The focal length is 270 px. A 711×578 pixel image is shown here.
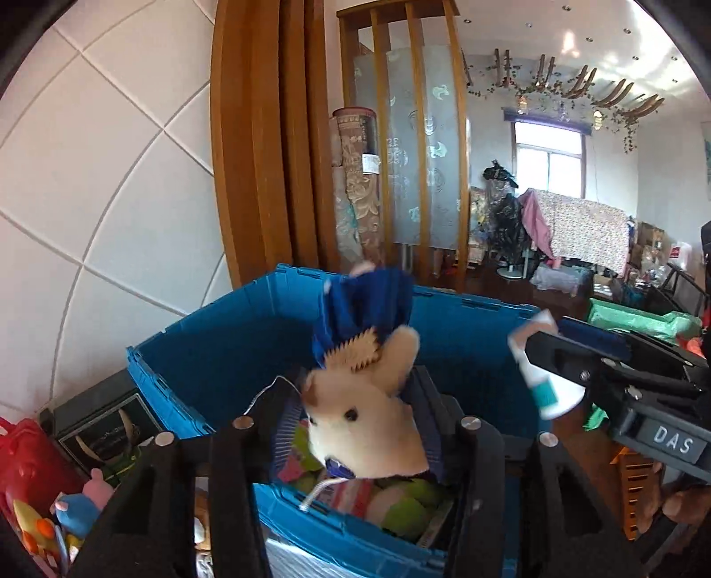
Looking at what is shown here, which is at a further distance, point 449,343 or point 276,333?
point 276,333

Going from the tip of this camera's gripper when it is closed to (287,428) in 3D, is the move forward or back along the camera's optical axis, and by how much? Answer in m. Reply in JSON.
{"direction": "back", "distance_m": 0.047}

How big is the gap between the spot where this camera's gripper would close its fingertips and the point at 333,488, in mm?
337

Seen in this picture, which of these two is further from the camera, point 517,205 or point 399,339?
point 517,205

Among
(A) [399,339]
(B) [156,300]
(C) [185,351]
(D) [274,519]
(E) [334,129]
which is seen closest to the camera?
(A) [399,339]

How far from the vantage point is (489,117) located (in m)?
2.912

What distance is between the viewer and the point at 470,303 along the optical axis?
423 mm

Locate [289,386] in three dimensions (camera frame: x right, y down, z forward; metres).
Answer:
(-0.024, 0.032, 0.095)

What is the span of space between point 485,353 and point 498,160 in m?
3.925

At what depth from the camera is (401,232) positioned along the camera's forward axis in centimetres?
151.0

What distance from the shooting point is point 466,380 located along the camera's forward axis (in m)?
0.467

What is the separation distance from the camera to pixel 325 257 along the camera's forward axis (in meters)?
1.099

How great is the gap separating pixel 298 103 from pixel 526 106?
3.078m

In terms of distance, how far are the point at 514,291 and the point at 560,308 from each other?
2.086 feet

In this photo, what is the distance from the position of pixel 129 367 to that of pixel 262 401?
417 mm

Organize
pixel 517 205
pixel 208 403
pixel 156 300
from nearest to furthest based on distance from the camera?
1. pixel 208 403
2. pixel 156 300
3. pixel 517 205

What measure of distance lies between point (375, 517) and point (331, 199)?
104.2cm

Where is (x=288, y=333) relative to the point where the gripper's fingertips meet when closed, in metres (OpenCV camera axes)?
(-0.163, 0.046, 0.533)

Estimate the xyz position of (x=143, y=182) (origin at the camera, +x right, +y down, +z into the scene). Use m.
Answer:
(-0.557, -0.313, 0.511)

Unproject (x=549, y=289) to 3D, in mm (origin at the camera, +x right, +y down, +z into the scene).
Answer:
(2529, -144, 2885)

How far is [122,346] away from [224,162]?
0.578m

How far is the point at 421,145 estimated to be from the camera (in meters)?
1.208

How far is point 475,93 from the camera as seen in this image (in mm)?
2616

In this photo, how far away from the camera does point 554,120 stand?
231.8 cm

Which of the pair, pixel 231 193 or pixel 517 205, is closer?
pixel 231 193

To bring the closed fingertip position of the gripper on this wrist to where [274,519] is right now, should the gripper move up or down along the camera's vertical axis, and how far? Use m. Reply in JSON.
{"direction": "down", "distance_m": 0.138}

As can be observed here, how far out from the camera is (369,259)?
4.292 ft
